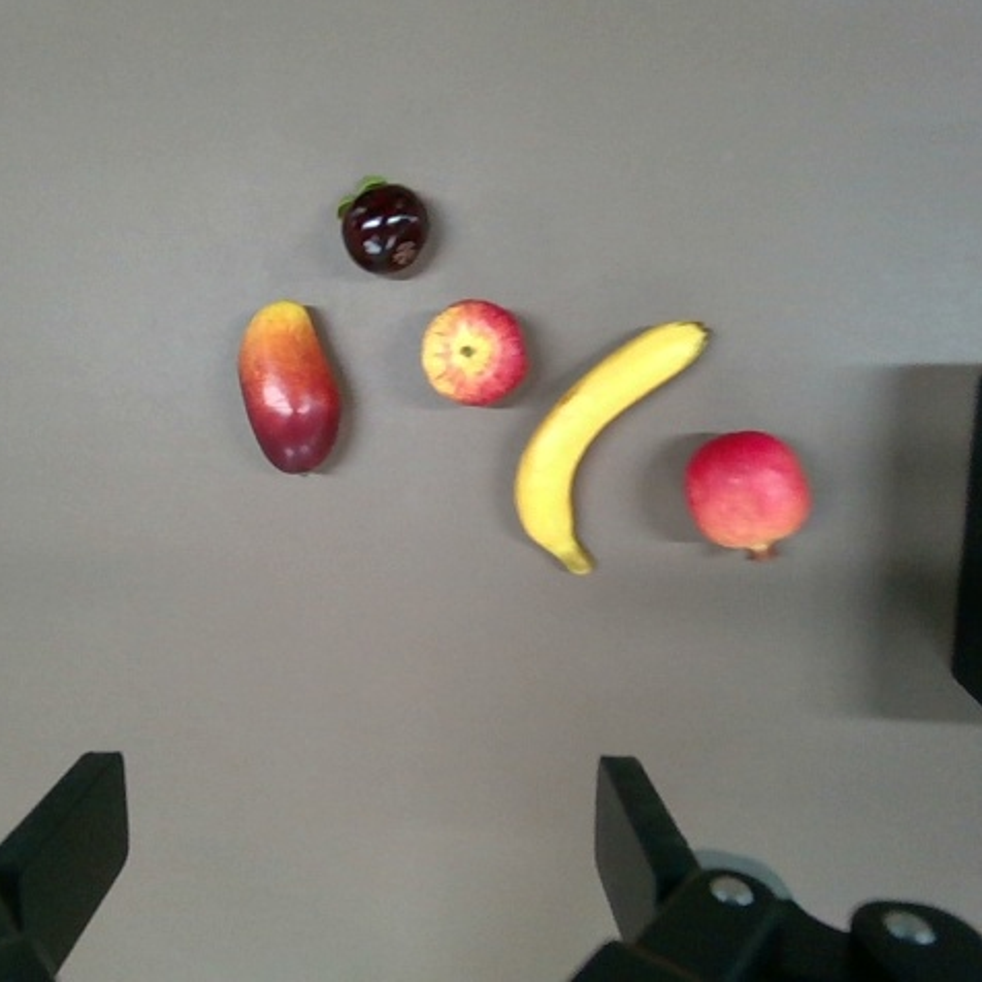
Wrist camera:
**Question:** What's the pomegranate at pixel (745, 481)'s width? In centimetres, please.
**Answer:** Looks like 7.4cm.

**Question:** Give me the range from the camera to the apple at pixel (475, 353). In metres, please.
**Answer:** 0.522m from the camera.

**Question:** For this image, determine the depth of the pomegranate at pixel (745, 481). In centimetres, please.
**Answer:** That's 49.9cm.

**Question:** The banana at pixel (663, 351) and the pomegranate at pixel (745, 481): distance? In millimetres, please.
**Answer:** Approximately 101mm.

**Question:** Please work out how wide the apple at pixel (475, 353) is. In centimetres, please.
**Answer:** It's about 6.7cm across.

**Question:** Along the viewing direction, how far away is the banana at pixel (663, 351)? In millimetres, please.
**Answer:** 529mm from the camera.

